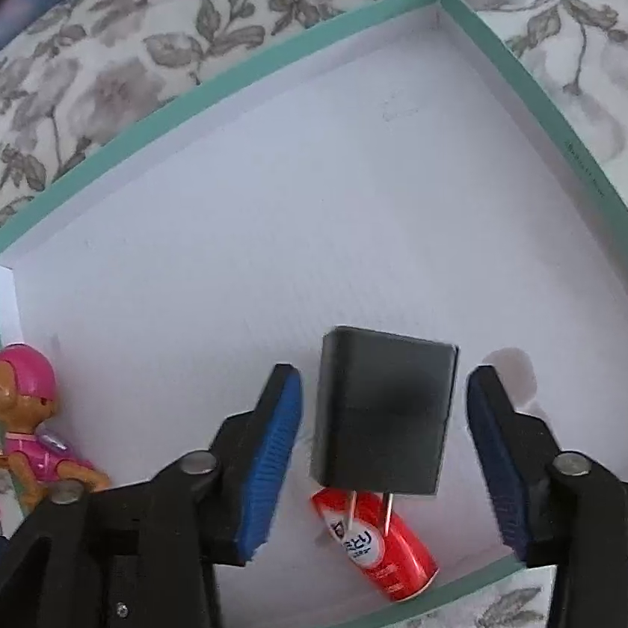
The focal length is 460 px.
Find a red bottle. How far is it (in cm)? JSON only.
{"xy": [393, 560], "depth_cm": 13.5}
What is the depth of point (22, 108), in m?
0.25
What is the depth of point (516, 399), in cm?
16.7
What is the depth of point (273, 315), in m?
0.19
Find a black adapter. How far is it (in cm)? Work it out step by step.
Location: (385, 391)
Edges: (318, 405), (446, 423)
Size in pixels = √((446 − 318)² + (423 − 405)²) = 129 px
Real size ≈ 3.9 cm
Depth = focal length × real size ÷ size in pixels = 460 × 3.9 ÷ 129 = 13.9 cm
